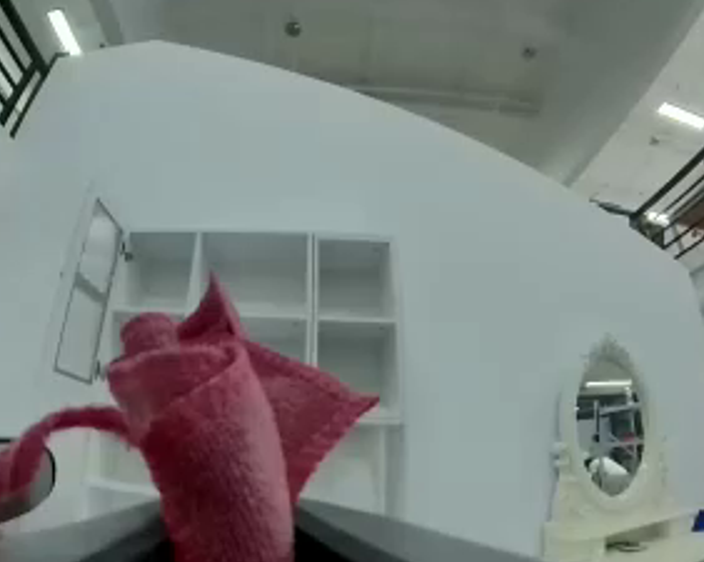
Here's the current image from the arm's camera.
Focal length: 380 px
Say the depth of the spot at pixel (380, 273). I need it in m. 1.42
Work out how far the spot at pixel (410, 188) is from the camera's viewpoint. I need it in m. 1.75
If I'm looking through this camera, how far away is the spot at pixel (460, 213) in m? 1.74
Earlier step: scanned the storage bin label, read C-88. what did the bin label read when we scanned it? The bin label read C-88.
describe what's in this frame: A piece of fabric is held up close to the camera in a white-walled room, with an open-shelved cabinet behind it and an ornate oval mirror off to the right.
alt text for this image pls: Wrist camera view of a bunched-up towel in front of white shelving.
The spot at pixel (56, 103) closer than the cloth near (220, 455)? no
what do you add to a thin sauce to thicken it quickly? A cornstarch slurry
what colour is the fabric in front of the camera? It's a pinkish red.
